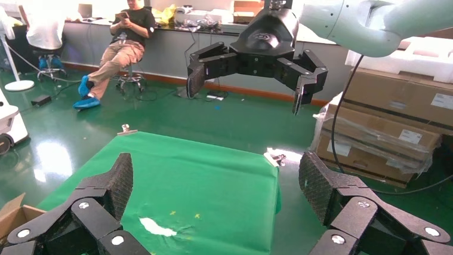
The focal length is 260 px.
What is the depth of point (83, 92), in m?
3.188
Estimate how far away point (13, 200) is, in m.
0.678
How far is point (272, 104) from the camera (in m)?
3.270
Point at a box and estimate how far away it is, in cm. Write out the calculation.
Pixel: (406, 98)
Edges: (397, 121), (410, 75)
Span in pixels = √((410 - 397)² + (121 - 75)²) = 48 px
Physical span ≈ 28.2 cm
Depth = focal length · physical span / span in pixels = 260 · 28.2 / 48 = 152.8 cm
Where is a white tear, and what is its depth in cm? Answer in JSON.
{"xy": [154, 229], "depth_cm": 60.6}
